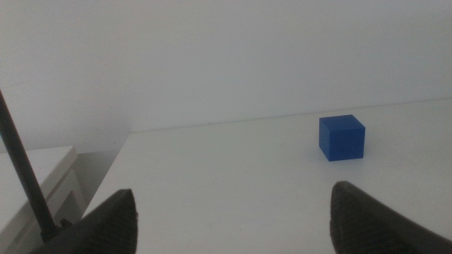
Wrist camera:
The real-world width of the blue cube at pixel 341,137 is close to 6.5 centimeters.
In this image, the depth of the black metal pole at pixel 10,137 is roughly 38.5 centimeters.
